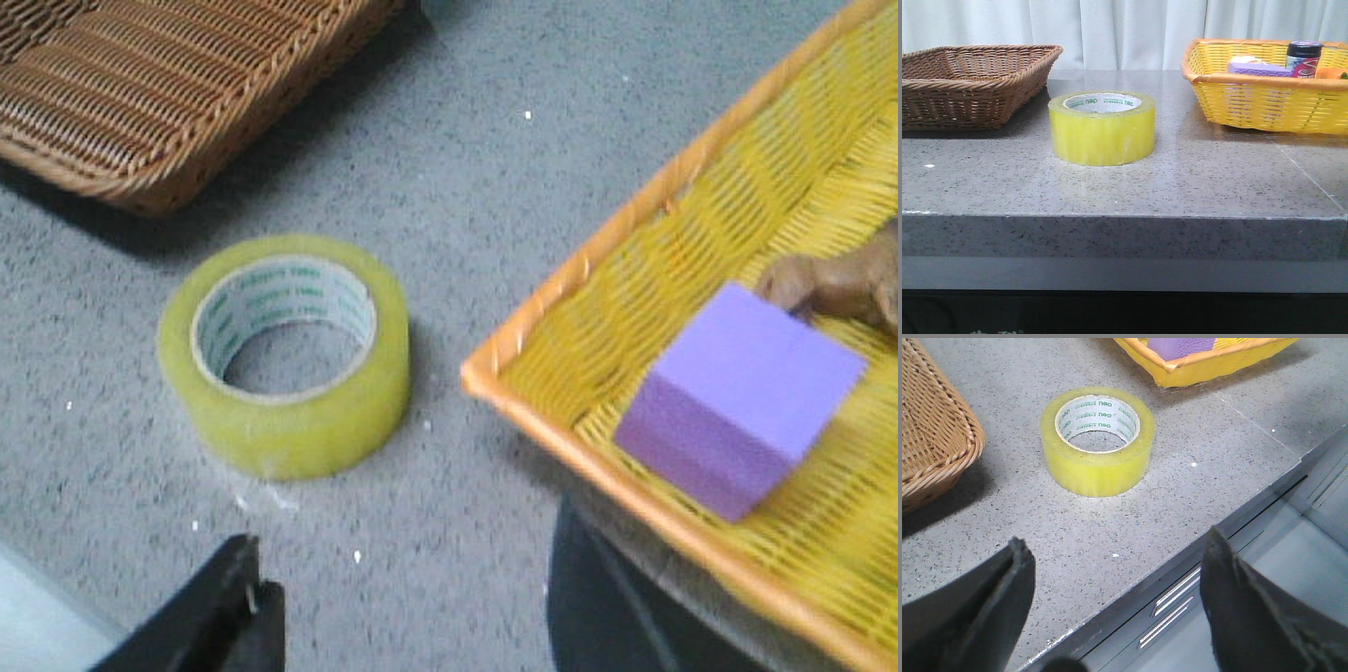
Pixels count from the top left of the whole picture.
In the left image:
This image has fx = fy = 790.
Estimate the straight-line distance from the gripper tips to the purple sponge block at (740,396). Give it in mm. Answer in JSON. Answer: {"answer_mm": 215}
